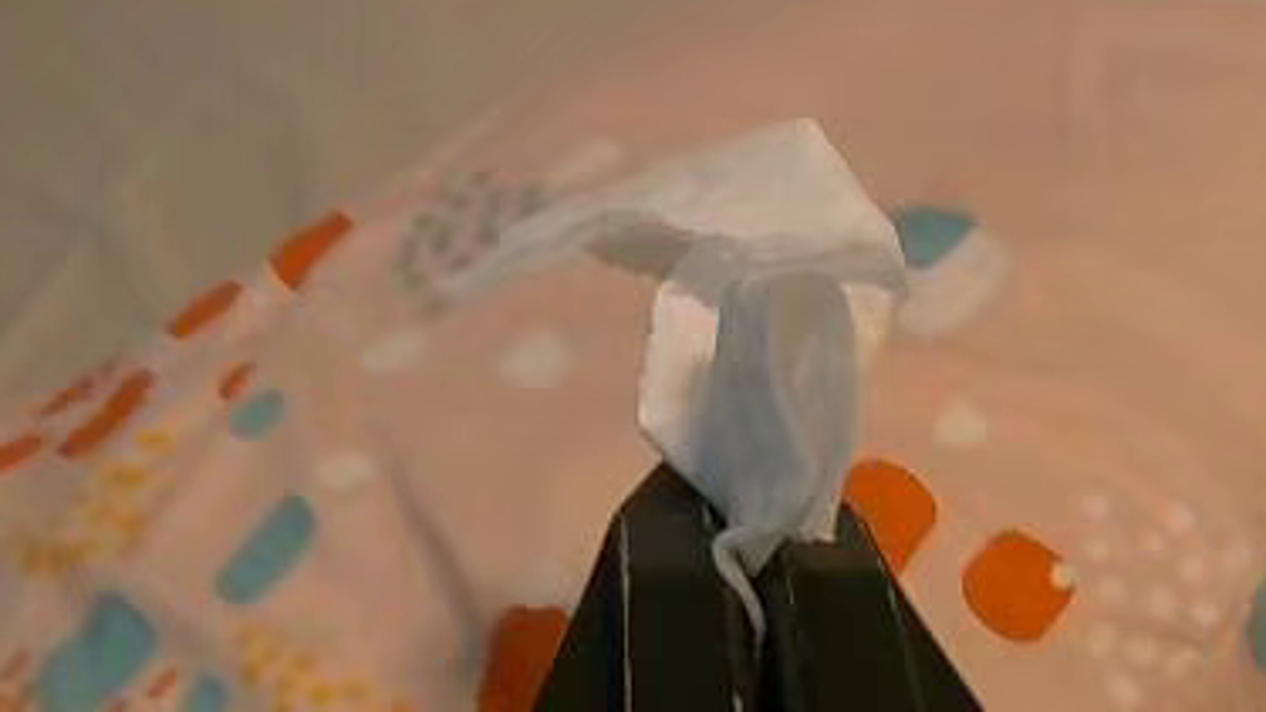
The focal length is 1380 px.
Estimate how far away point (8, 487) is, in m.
0.38
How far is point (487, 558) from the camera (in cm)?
29.2
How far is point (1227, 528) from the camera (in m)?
0.29
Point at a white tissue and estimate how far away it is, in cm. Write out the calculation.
Pixel: (778, 264)
Endpoints: (639, 410), (865, 193)
Apparent size = sqrt((865 - 639)^2 + (410 - 193)^2) = 313 px
True size ≈ 2.3 cm
Distance = focal length * true size / apparent size = 1380 * 2.3 / 313 = 10.1 cm
